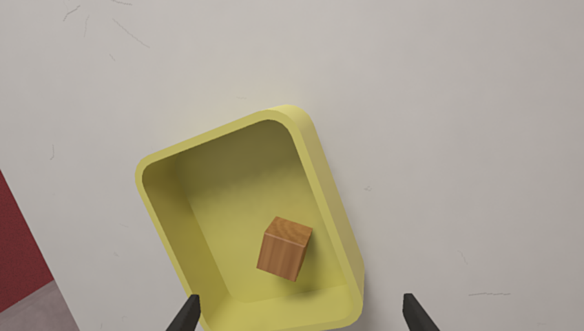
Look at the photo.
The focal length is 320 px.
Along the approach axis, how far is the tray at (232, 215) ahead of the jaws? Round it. 0.06 m
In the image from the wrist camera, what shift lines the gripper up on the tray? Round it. 0.04 m to the left, 0.01 m up
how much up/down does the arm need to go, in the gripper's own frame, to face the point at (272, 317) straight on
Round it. 0.04 m down
